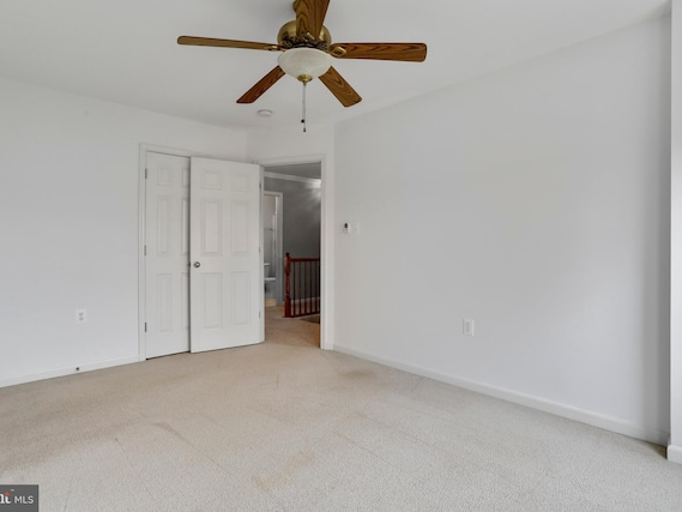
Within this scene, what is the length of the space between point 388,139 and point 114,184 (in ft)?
8.59

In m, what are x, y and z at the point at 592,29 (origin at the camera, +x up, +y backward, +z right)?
(1.38, -2.36, 1.53)

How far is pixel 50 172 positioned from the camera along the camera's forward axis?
3.30 meters

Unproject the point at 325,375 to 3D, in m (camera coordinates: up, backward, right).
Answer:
(-1.05, -3.39, -0.14)

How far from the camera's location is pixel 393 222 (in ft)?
12.0

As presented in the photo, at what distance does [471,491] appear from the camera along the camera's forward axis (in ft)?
5.92

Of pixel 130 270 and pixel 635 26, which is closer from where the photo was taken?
pixel 635 26

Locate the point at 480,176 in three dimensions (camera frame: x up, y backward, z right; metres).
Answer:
(0.62, -3.02, 1.08)

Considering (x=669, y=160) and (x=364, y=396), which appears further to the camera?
(x=364, y=396)

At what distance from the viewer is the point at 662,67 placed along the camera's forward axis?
222cm

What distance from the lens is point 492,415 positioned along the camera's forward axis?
8.64 ft

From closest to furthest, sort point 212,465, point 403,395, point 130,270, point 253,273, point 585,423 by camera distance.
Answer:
point 212,465
point 585,423
point 403,395
point 130,270
point 253,273

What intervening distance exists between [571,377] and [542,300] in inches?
20.6

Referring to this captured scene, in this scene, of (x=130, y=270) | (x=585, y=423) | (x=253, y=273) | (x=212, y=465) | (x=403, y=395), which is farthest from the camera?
(x=253, y=273)

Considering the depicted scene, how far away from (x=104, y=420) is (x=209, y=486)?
1139 mm

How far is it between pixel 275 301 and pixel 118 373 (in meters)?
4.10

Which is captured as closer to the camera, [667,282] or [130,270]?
[667,282]

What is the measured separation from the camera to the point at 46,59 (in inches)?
108

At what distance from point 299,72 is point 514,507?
2.32 metres

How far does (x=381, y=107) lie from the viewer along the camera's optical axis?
3.68 metres

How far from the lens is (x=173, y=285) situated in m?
4.04

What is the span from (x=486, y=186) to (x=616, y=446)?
185 cm

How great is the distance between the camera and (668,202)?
2200 mm
